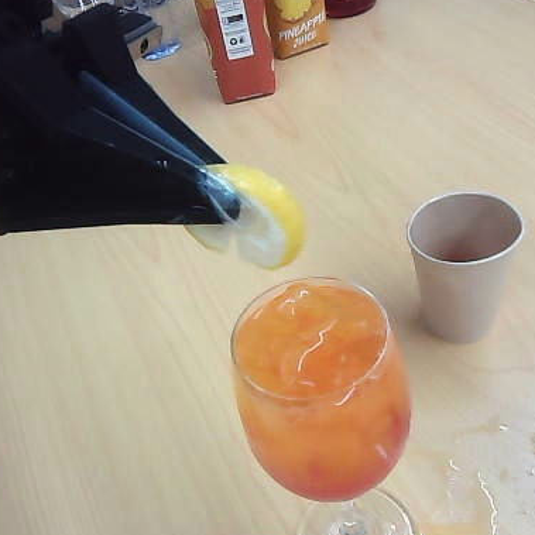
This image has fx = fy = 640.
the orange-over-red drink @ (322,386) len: 9.6 centimeters.
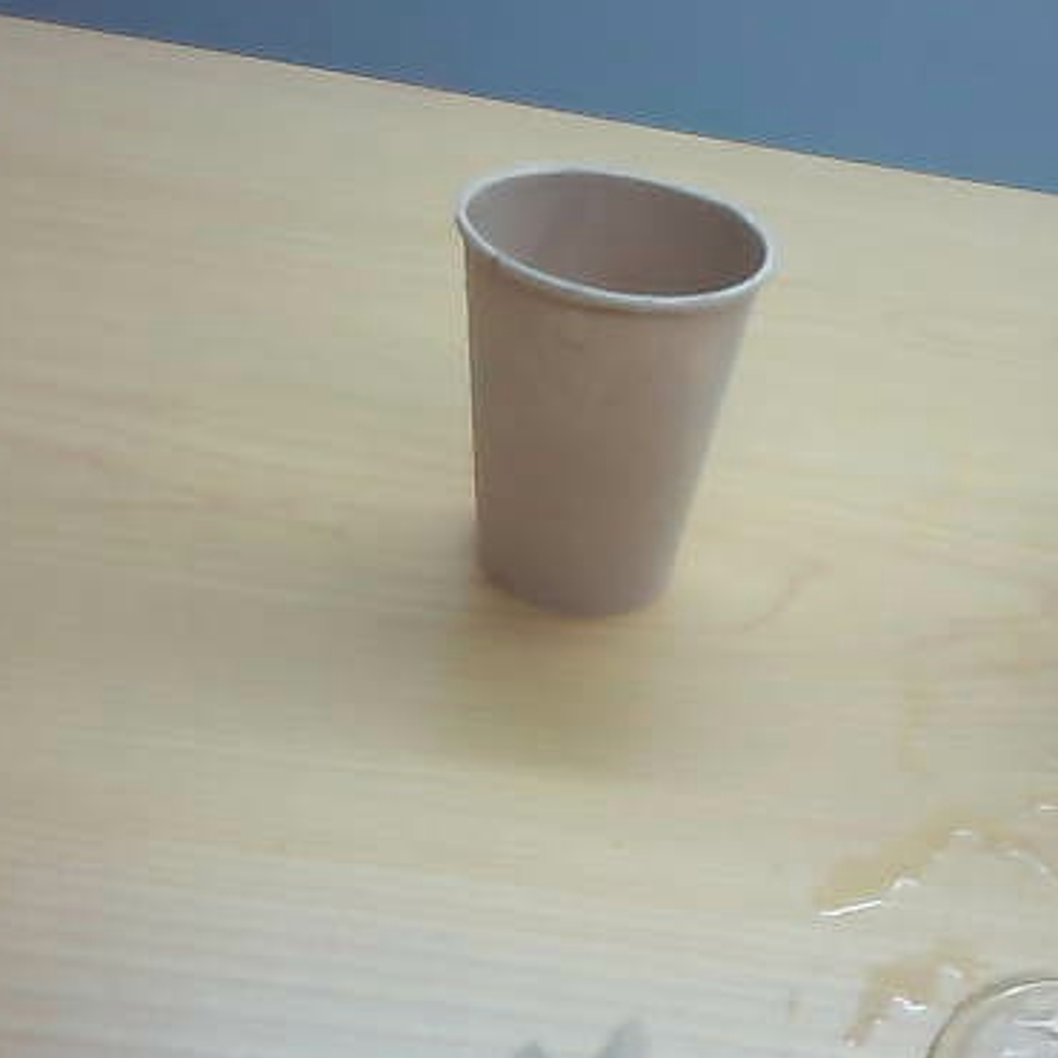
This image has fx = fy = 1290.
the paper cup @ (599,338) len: 11.1 centimeters.
